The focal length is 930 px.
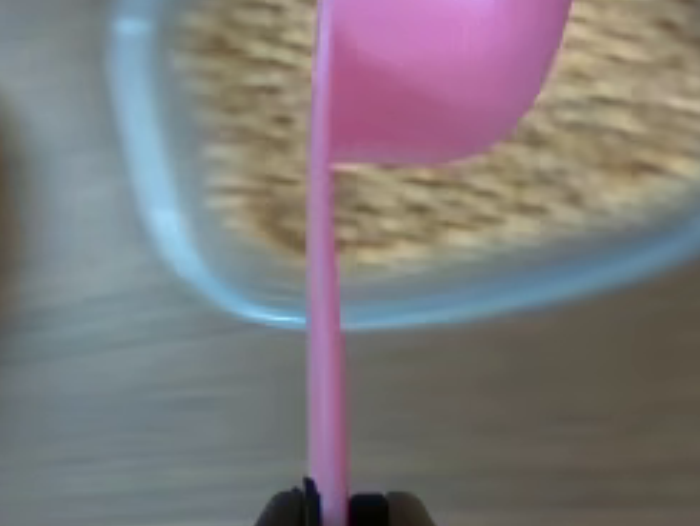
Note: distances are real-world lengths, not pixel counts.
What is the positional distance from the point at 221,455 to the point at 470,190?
0.137 meters

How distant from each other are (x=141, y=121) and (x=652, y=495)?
0.189m

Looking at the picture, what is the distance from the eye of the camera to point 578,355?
0.948 feet

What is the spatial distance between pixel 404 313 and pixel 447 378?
0.078 m

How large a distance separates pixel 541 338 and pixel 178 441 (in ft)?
0.432

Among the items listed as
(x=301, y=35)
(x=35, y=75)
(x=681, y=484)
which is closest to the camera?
(x=301, y=35)

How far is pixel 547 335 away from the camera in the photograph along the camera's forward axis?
291 millimetres

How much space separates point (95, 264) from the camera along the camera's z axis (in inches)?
13.00

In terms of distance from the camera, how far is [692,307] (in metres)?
0.278

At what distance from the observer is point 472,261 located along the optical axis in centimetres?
23.5

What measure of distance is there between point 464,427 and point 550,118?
107 millimetres

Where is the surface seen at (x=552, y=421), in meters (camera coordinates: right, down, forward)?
(0.063, 0.049, 0.294)

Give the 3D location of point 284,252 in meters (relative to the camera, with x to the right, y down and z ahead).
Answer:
(-0.018, -0.003, 0.257)

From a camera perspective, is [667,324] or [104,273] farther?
[104,273]

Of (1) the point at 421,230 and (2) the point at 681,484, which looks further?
(2) the point at 681,484

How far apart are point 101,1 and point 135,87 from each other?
0.095 meters

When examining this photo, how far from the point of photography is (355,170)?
26.8 centimetres

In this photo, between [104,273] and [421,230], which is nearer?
[421,230]

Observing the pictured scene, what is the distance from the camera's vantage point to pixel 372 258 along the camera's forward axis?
0.253 m

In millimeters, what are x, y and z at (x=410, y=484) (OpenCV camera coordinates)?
(20, 72, 309)

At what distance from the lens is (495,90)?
12.0cm

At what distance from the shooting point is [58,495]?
346 mm

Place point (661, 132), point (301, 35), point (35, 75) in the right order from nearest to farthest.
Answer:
point (661, 132), point (301, 35), point (35, 75)
